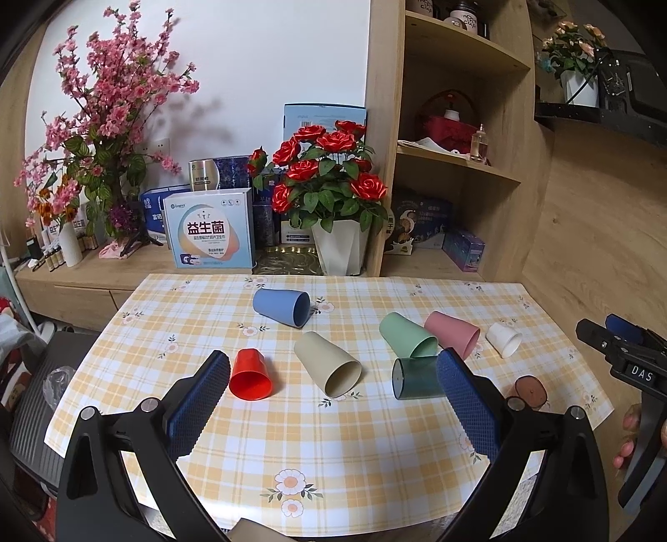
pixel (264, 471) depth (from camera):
25.2 cm
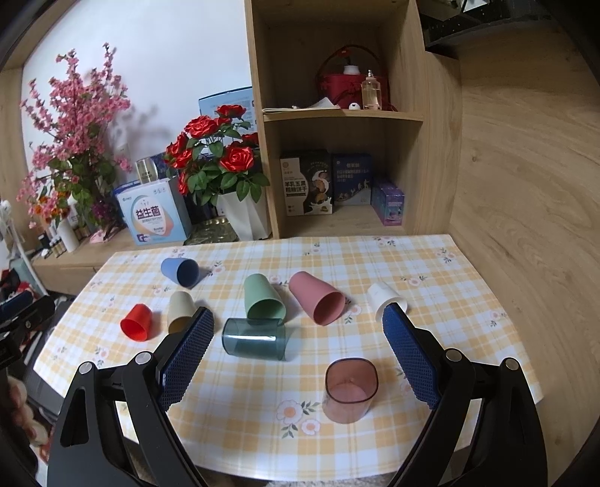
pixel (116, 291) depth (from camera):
52.2 cm
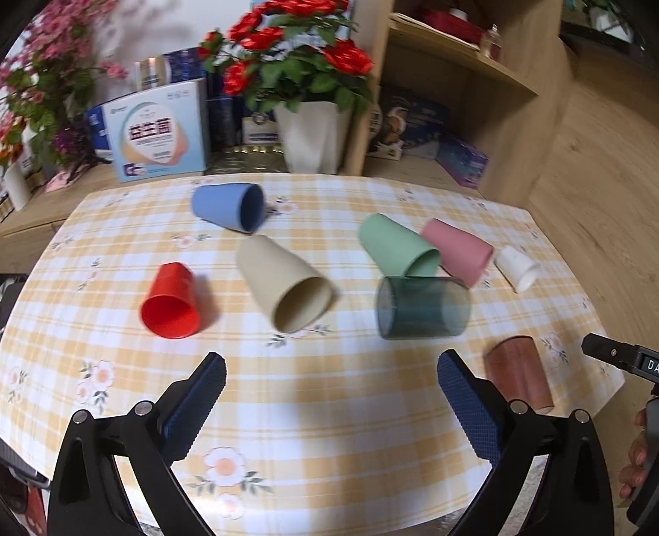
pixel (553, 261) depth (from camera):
46.0 cm
